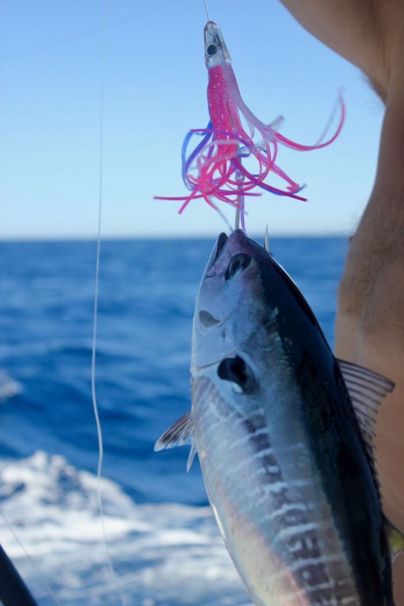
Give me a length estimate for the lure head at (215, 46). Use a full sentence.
At its longest, the lure head at (215, 46) measures roughly 0.041 metres.
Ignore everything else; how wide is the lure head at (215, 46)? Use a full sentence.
Measured across, the lure head at (215, 46) comes to 0.019 metres.
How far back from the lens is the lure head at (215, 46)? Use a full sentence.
The camera is separated from the lure head at (215, 46) by 0.816 metres.
